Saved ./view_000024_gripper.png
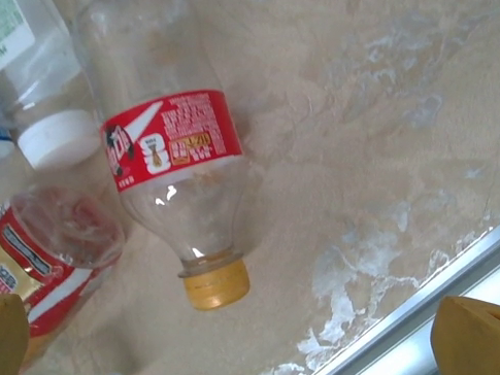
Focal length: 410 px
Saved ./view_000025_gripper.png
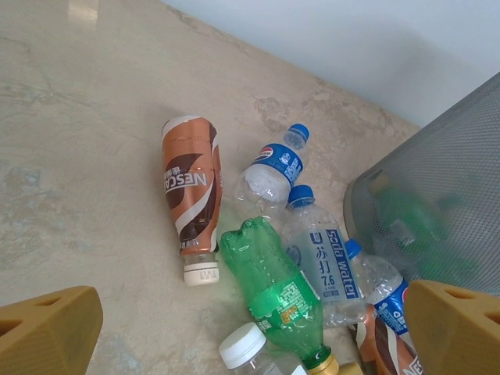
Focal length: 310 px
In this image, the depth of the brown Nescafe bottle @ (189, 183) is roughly 11.1 in.
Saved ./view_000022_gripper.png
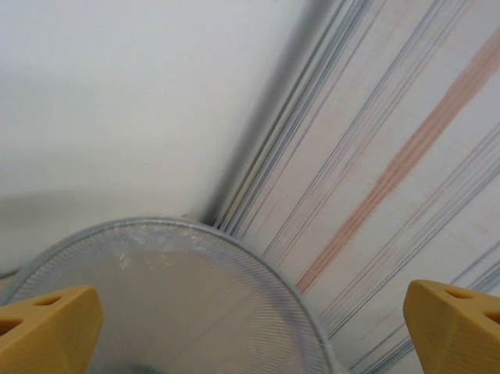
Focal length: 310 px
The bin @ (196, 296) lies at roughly 14.2 in from the camera.
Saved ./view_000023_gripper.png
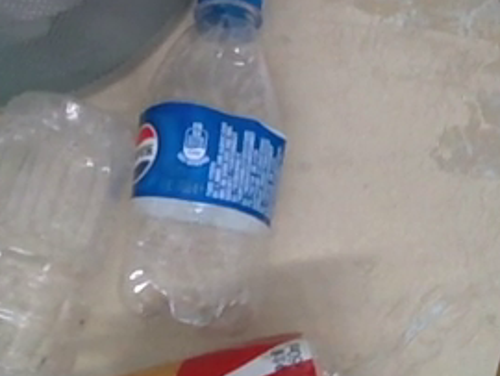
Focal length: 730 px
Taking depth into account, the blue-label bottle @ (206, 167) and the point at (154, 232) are 1.3 in apart.
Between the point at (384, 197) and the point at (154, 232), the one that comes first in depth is the point at (154, 232).
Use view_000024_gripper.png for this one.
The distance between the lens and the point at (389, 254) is 8.1 in.
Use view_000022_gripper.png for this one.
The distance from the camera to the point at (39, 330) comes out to 2.7 in.
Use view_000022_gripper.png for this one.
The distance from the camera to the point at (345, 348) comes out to 26.7 in.
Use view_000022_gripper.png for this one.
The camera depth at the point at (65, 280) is 9.9 in.
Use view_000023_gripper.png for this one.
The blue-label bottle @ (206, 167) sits 11.7 in from the camera.
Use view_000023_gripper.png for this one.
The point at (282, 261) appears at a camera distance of 13.3 in.
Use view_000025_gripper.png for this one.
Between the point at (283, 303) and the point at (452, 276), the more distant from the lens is the point at (452, 276).
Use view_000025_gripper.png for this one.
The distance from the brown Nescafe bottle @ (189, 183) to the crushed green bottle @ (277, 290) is 4.9 in.
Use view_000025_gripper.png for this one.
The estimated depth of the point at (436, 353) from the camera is 3.1 in.
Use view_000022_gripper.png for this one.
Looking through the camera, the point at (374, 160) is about 22.9 in away.
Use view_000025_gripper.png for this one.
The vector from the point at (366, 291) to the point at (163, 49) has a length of 16.3 in.
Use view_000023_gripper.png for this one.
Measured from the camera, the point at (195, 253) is 11.6 in away.
